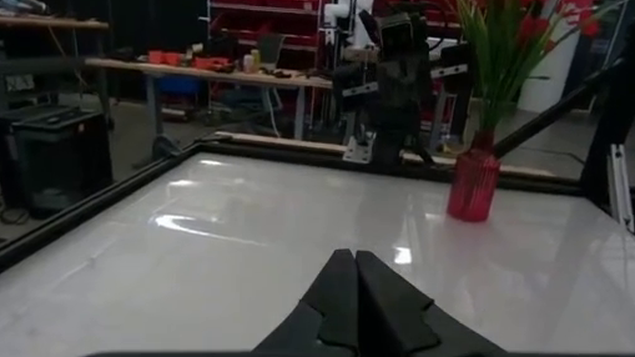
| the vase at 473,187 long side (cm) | 13 |
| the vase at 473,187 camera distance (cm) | 58 |
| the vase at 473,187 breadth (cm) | 6 |
